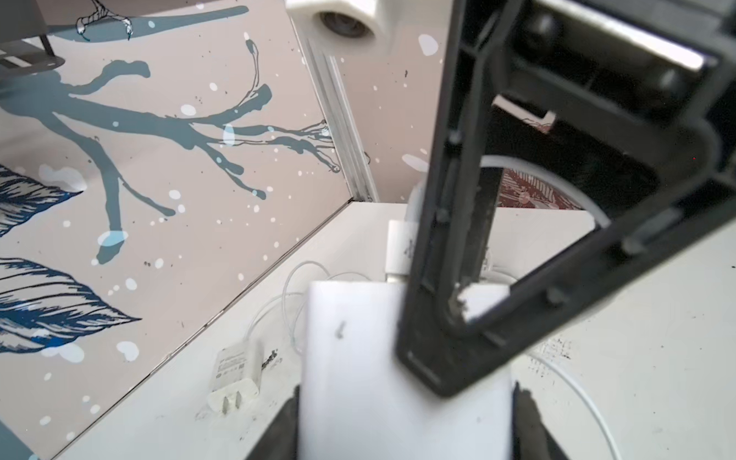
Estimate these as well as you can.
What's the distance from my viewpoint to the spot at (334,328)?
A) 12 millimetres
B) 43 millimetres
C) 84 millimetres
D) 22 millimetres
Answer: C
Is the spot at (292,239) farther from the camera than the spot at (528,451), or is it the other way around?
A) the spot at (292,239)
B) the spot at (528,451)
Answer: A
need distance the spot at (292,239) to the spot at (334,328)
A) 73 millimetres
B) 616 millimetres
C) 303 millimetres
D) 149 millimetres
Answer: B
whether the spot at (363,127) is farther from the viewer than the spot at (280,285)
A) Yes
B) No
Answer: A
